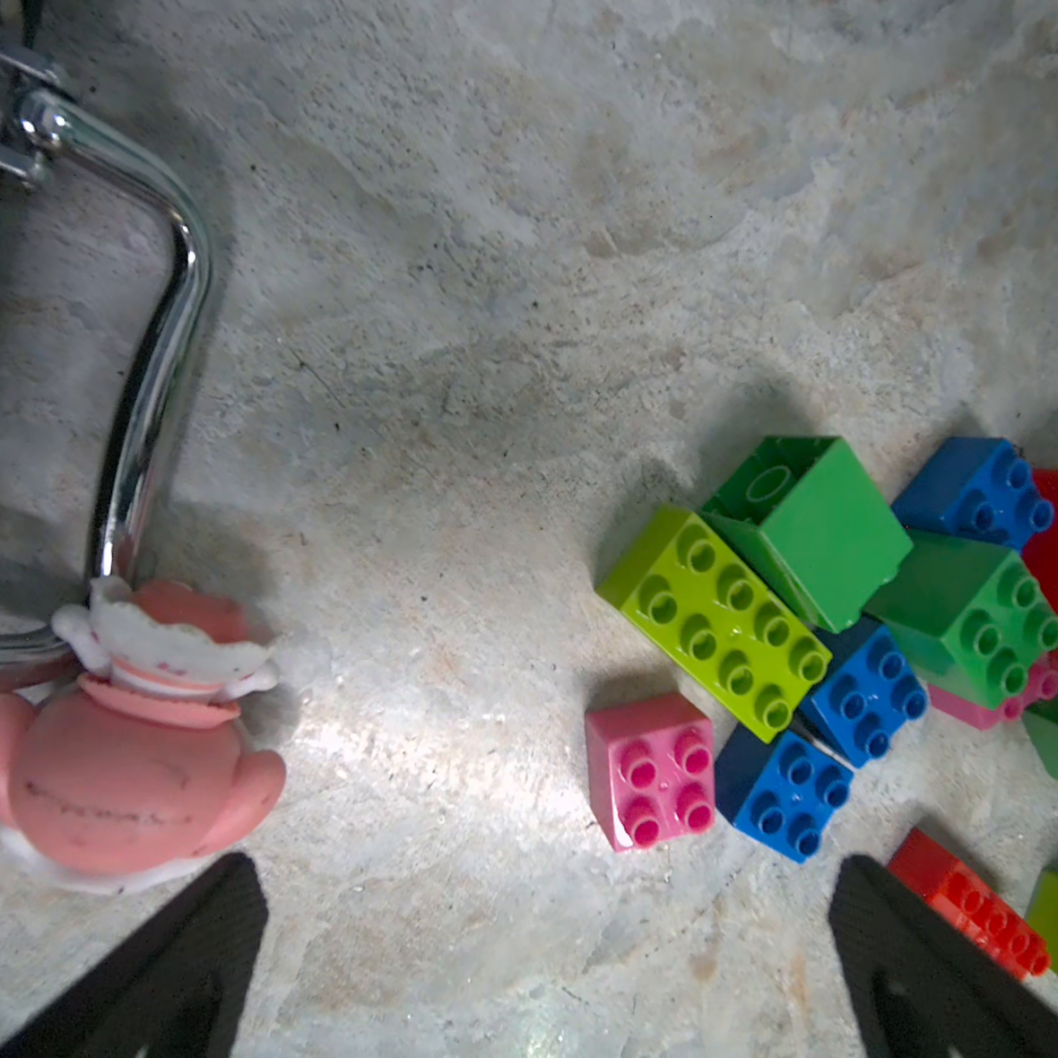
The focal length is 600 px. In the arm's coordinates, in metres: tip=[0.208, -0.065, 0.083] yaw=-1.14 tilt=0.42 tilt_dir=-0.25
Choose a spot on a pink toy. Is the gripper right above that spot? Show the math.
Pink toy: pixel (649, 741)
Spot straight below the gripper: (473, 684)
Offset right in the picture ≈ 0.045 m
Offset up in the picture ≈ -0.013 m
Picture right, in the arm's axes = (cos(yaw), sin(yaw)) = (cos(-1.14), sin(-1.14)) = (0.418, -0.909)
Picture up, in the arm's axes = (-sin(yaw), cos(yaw)) = (0.909, 0.418)
Move = offset right * picture right + offset up * picture up = 0.045 * (0.418, -0.909) + (-0.013) * (0.909, 0.418) = (0.007, -0.046) m
Target = tip + move = (0.208, -0.065) + (0.007, -0.046) = (0.215, -0.111) m
Length of the move = sqrt(0.007^2 + (-0.046)^2) = 0.047 m
Lined up (within 0.02 m)? 0.047 >= 0.02, so no
